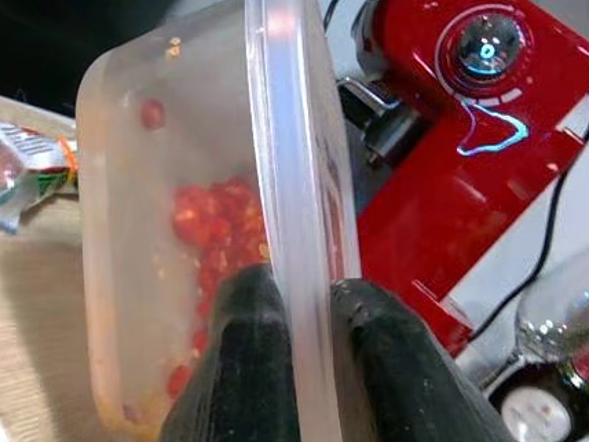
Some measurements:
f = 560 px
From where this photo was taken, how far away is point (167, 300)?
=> 149 millimeters
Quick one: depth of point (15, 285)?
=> 184 millimeters
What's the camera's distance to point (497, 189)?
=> 447 millimeters
